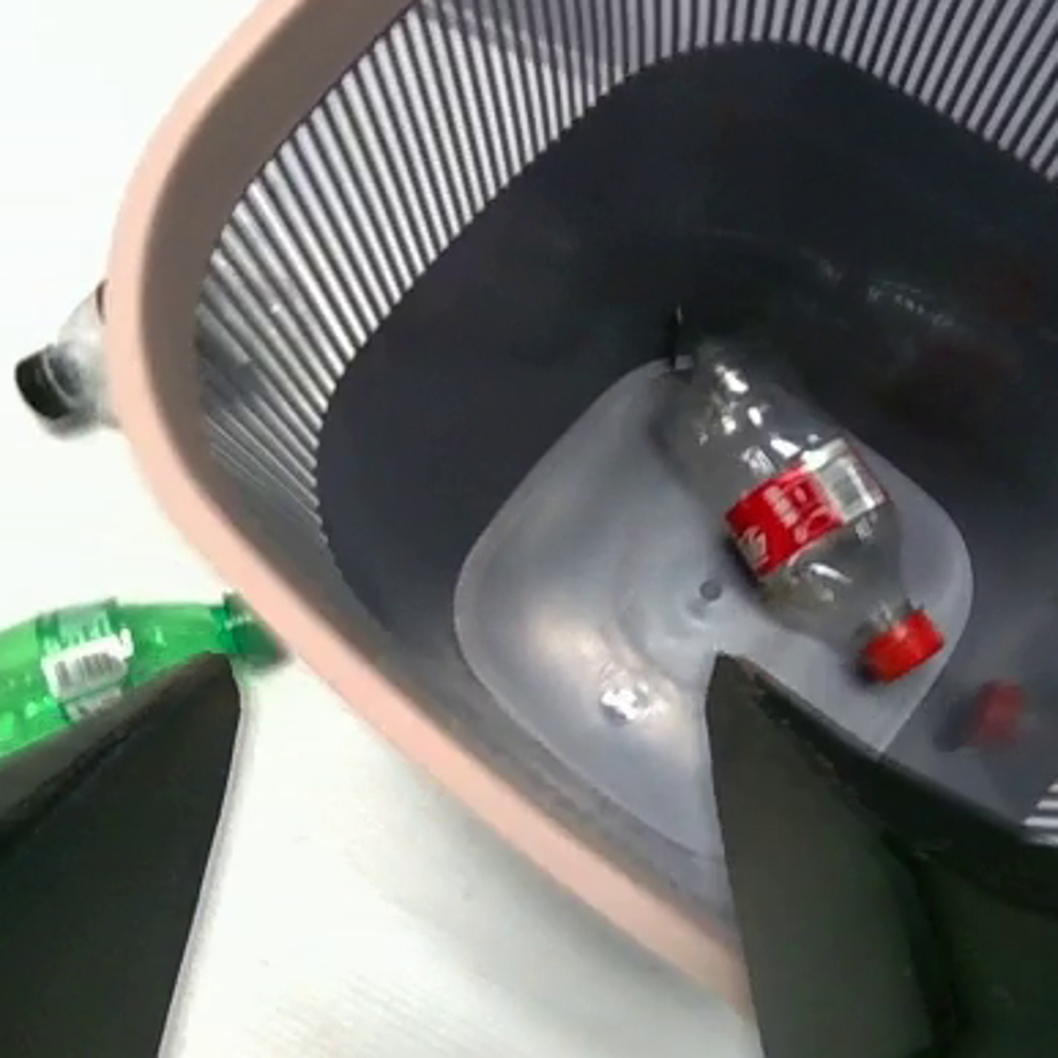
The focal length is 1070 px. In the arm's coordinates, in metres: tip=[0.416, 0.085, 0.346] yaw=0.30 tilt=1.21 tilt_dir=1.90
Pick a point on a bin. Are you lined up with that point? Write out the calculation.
Bin: pixel (190, 302)
Spot straight below the gripper: (495, 723)
Offset right in the image ≈ -0.063 m
Offset up in the image ≈ 0.085 m
Image right, in the arm's axes = (cos(yaw), sin(yaw)) = (cos(0.30), sin(0.30)) = (0.955, 0.296)
Image up, in the arm's axes = (-sin(yaw), cos(yaw)) = (-0.296, 0.955)
Move = offset right × image right + offset up × image up = -0.063 × (0.955, 0.296) + 0.085 × (-0.296, 0.955) = (-0.085, 0.063) m
Goal = tip + move = (0.416, 0.085) + (-0.085, 0.063) = (0.331, 0.148) m
Length of the move = √((-0.085)² + 0.063²) = 0.106 m
Lined up (within 0.02 m)? 0.106 ≥ 0.02, so no
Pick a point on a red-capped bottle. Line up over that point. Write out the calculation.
Red-capped bottle: pixel (805, 512)
Spot straight below the gripper: (495, 723)
Offset right in the image ≈ 0.105 m
Offset up in the image ≈ 0.127 m
Image right, in the arm's axes = (cos(yaw), sin(yaw)) = (cos(0.30), sin(0.30)) = (0.955, 0.296)
Image up, in the arm's axes = (-sin(yaw), cos(yaw)) = (-0.296, 0.955)
Move = offset right × image right + offset up × image up = 0.105 × (0.955, 0.296) + 0.127 × (-0.296, 0.955) = (0.063, 0.152) m
Goal = tip + move = (0.416, 0.085) + (0.063, 0.152) = (0.479, 0.237) m
Length of the move = √(0.063² + 0.152²) = 0.165 m
Lined up already (within 0.02 m)? 0.165 ≥ 0.02, so no
